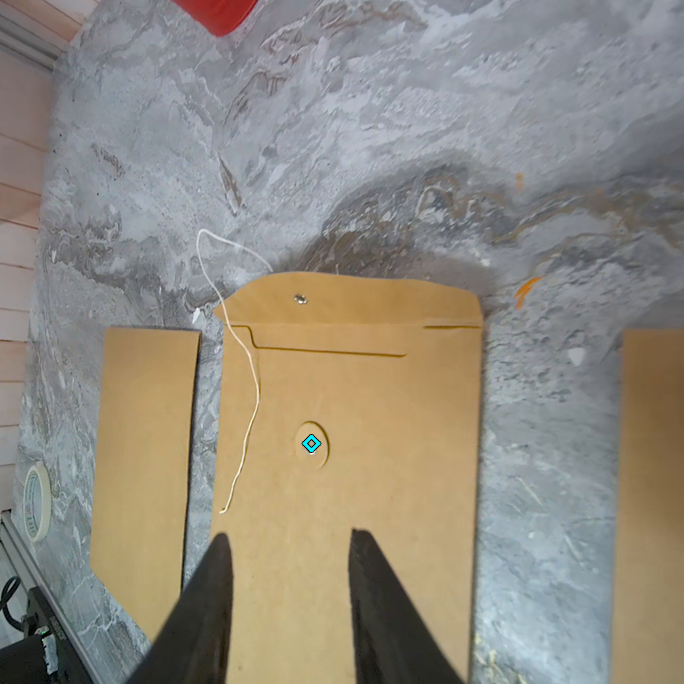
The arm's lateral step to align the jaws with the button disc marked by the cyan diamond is 8mm to the right.
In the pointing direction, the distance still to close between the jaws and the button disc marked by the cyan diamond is 104mm.
